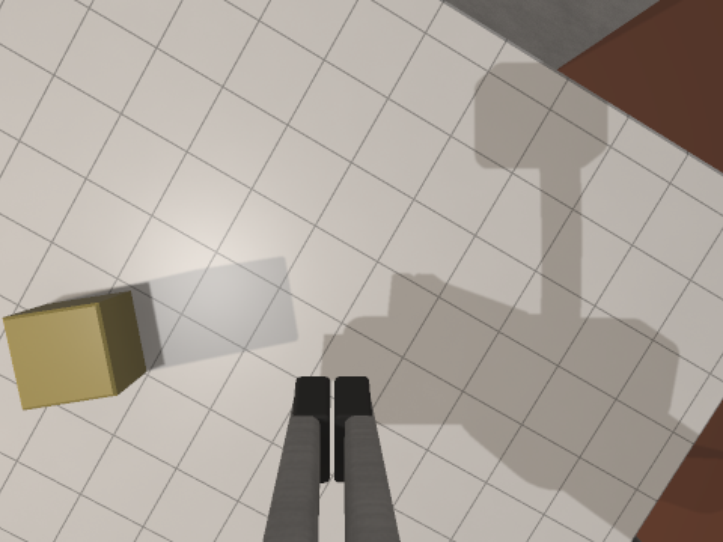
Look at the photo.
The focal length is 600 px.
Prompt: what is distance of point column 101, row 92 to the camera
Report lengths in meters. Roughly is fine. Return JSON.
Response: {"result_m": 0.25}

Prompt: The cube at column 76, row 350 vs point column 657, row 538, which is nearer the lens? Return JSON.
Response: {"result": "cube at column 76, row 350"}

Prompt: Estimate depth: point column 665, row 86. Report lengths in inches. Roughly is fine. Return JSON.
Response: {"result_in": 45}

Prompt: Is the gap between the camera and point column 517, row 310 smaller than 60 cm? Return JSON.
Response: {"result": true}

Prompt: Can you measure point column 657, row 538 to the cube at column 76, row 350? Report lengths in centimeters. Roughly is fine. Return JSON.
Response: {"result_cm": 135}

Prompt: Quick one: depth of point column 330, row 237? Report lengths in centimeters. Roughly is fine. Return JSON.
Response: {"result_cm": 26}

